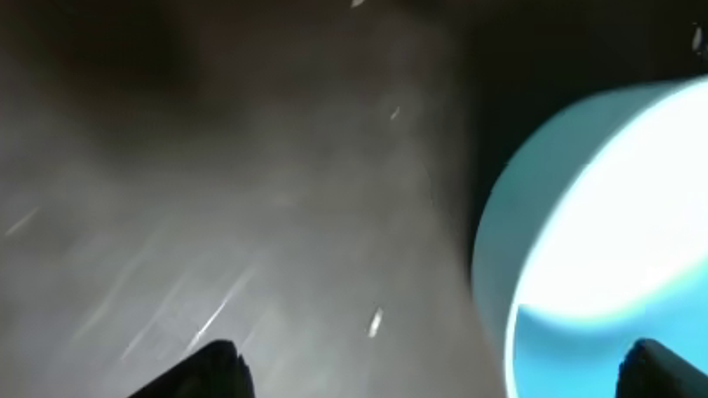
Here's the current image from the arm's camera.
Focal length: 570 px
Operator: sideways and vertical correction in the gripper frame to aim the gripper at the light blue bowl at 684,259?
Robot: To center the light blue bowl at 684,259 on the tool axis, the gripper moves 9.1 centimeters to the right and 4.2 centimeters down.
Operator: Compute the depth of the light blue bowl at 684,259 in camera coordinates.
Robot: 19.8 centimeters.
